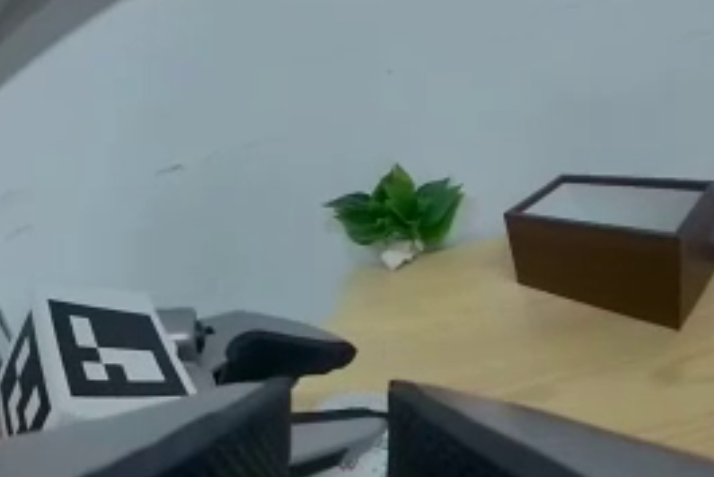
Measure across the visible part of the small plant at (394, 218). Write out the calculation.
True size ≈ 18.7 cm
Edge pixels: (354, 239), (456, 186)
Size in the image = √((456 - 354)² + (239 - 186)²) = 115 px
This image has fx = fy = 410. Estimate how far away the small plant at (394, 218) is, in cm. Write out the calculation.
Depth = focal length × true size / size in the image = 410 × 18.7 / 115 = 66.7 cm
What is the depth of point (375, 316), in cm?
53.2
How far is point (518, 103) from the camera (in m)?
0.58
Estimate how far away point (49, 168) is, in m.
0.88
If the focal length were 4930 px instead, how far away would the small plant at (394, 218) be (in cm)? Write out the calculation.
Depth = focal length × true size / size in the image = 4930 × 18.7 / 115 = 801.7 cm
